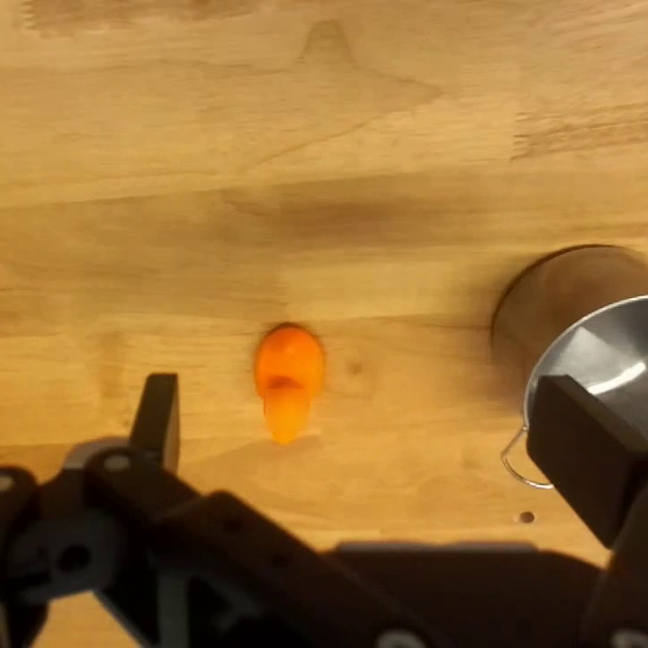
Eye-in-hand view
Before I do anything, I need to know how wide the orange rubber duck located at (290, 354) is.
A) 3.5 cm
B) 7.0 cm
A
what length is the orange rubber duck located at (290, 354)
A) 11.7 cm
B) 6.3 cm
B
Find the depth of the orange rubber duck located at (290, 354).
A) 99.0 cm
B) 58.1 cm
C) 20.0 cm
D) 34.1 cm
D
